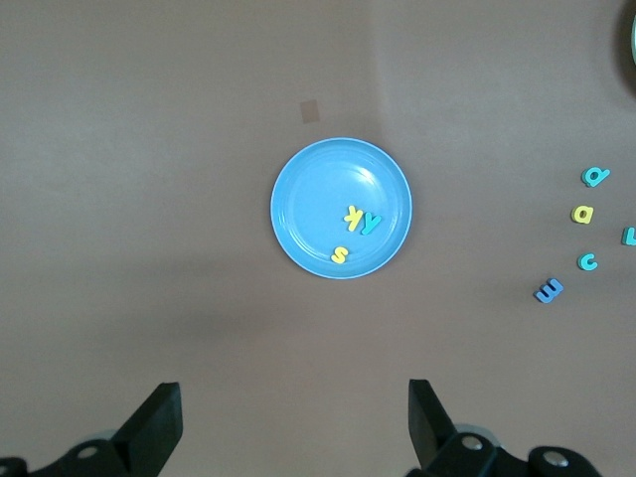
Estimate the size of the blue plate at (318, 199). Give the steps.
True span ≈ 19.9 cm
Edges: (341, 137), (341, 278)
Span in the image = 278 - 137 = 141 px
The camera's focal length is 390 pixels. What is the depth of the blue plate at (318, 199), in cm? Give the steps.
Depth = focal length × true span / span in the image = 390 × 19.9 / 141 = 55.0 cm
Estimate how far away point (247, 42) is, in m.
0.530
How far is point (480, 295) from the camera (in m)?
0.579
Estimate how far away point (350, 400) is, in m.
0.609
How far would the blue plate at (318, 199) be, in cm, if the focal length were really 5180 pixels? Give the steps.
Depth = focal length × true span / span in the image = 5180 × 19.9 / 141 = 731.1 cm
